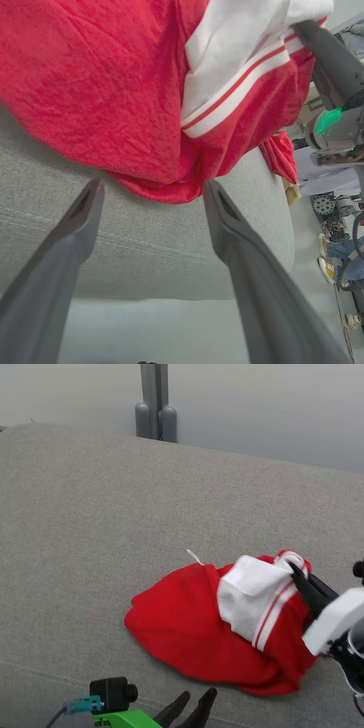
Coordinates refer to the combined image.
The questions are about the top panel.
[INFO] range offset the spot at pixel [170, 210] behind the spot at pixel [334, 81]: 6 cm
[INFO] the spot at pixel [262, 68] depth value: 17 cm
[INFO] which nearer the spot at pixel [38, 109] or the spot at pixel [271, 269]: The spot at pixel [271, 269]
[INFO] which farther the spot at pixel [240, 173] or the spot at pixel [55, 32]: The spot at pixel [240, 173]
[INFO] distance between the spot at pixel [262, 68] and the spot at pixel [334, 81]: 5 cm
